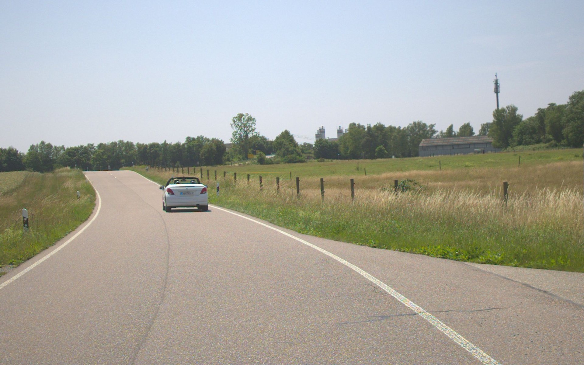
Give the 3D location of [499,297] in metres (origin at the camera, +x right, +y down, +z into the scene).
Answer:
(2.50, 1.41, 12.45)

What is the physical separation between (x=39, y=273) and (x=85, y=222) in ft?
57.0

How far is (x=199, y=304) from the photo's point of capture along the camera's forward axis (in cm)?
1216

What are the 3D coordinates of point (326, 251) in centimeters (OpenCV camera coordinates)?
(69, 138, 1983)

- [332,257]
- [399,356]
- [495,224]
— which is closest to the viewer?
[399,356]

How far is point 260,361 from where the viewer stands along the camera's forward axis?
330 inches

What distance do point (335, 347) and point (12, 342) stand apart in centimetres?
341

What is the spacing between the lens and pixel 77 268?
1867cm

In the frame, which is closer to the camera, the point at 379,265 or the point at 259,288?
the point at 259,288

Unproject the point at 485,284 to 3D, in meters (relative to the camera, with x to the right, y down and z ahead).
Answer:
(2.61, 1.41, 13.91)

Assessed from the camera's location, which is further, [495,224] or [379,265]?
[495,224]

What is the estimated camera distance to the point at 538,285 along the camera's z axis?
45.2 feet

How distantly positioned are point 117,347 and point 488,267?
891 centimetres

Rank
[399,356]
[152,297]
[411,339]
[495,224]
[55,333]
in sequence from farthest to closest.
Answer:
[495,224] > [152,297] > [55,333] > [411,339] > [399,356]

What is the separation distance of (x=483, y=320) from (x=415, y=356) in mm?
2204

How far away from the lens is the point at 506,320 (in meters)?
10.5

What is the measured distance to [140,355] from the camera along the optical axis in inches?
349

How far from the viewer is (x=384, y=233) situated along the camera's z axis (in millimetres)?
21861

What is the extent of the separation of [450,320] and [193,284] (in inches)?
190

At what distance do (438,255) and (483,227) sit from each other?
1.59 meters

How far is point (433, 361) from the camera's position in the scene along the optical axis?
8268 mm

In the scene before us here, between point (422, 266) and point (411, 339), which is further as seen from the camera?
point (422, 266)

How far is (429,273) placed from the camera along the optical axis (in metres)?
15.6
